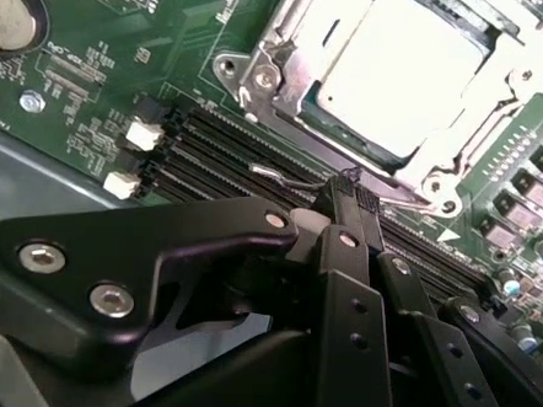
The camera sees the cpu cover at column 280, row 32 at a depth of 152 millimeters.
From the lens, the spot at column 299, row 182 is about 178 millimeters away.
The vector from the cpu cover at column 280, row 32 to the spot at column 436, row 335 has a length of 102 millimeters.
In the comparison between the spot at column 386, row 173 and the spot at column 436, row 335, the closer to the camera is the spot at column 436, row 335.
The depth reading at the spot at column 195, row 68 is 166 millimeters.
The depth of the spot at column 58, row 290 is 71 millimeters.
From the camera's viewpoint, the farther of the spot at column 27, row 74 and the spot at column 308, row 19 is the spot at column 27, row 74.
